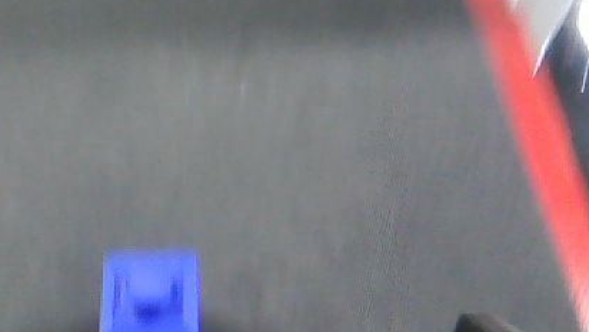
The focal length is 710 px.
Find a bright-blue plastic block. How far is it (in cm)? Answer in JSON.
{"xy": [149, 302], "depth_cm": 32.5}
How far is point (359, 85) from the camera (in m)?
0.517
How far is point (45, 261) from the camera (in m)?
0.436
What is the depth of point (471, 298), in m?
0.421
